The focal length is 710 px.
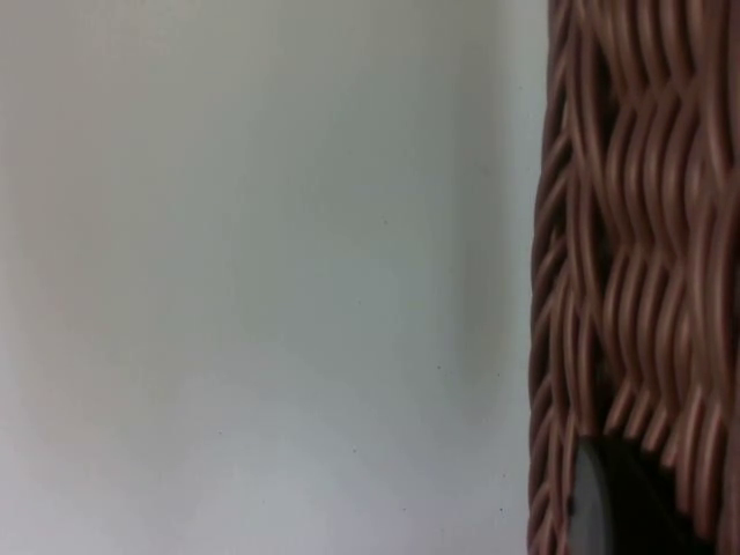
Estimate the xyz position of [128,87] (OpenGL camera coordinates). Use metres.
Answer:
(-0.092, 0.076, -0.269)

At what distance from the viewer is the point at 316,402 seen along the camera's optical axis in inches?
12.36

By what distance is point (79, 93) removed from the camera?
262mm

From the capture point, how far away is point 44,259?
0.26m

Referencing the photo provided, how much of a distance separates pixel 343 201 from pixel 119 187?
3.64 inches

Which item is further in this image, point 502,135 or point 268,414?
point 502,135

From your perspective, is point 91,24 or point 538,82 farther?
point 538,82

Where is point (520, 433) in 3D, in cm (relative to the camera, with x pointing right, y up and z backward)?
(7.5, -7.3, -36.6)

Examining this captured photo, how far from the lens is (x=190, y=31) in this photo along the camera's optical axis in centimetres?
27.7

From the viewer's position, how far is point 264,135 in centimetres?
29.3

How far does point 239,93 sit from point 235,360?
0.11 m

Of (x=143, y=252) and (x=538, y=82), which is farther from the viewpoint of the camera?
(x=538, y=82)

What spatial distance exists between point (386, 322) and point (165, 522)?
0.412 ft

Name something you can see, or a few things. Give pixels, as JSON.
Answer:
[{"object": "basket", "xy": [629, 266]}]

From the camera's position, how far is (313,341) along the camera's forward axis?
31.1 cm

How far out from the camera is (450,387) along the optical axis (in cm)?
34.5

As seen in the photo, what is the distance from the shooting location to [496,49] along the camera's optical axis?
33.9 cm
